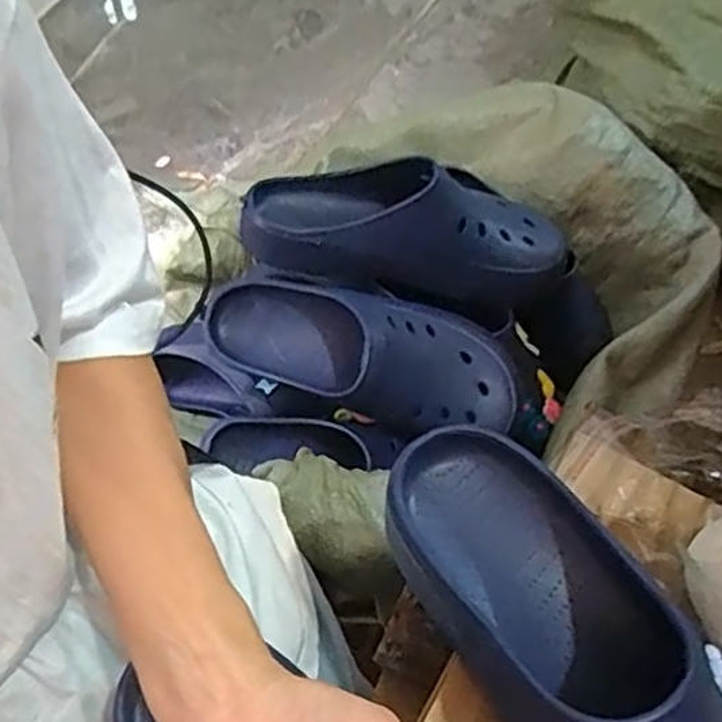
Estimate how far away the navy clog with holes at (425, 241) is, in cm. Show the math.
Endpoints: (250, 187), (569, 268)
Real size ≈ 30.8 cm
Size in the image = sqrt((569 - 250)^2 + (268 - 187)^2) = 329 px
Focal length ≈ 790 px
Depth = focal length * real size / size in the image = 790 * 30.8 / 329 = 74.0 cm
